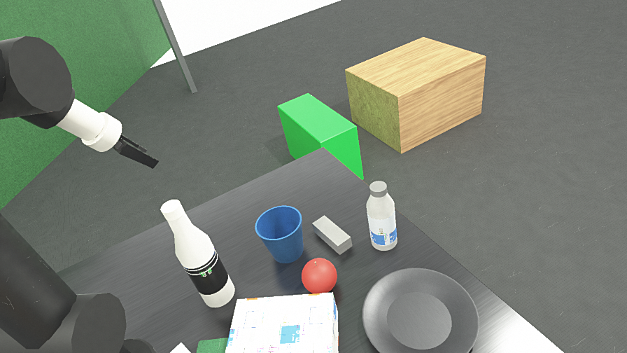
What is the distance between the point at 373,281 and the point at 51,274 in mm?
490

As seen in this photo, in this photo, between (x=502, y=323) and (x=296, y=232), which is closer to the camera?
(x=502, y=323)

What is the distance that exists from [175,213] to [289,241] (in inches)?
8.57

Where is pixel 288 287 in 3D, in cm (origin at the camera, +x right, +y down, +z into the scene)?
(-4.6, 20.7, 72.7)

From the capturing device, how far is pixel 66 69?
58.3 cm

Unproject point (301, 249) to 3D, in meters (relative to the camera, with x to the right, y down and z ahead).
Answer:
(-0.024, 0.145, 0.773)

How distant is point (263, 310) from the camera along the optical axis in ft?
2.057

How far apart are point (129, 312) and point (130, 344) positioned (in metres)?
0.112

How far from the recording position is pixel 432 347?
1.929 feet

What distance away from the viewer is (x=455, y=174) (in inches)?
83.98

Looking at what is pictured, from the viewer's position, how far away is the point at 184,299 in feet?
2.465

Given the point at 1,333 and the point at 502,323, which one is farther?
the point at 502,323

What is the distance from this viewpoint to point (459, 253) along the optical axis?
1723mm

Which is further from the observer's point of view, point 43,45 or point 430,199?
point 430,199

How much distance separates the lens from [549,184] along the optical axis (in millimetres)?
1943

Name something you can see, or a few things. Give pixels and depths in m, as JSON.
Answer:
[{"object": "bottle", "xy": [381, 217], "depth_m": 0.697}, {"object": "cup", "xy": [280, 227], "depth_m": 0.804}, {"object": "block", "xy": [332, 234], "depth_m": 0.774}, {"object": "plate", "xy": [420, 314], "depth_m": 0.633}]

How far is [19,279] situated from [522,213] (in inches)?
75.38

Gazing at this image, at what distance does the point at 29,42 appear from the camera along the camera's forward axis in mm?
524
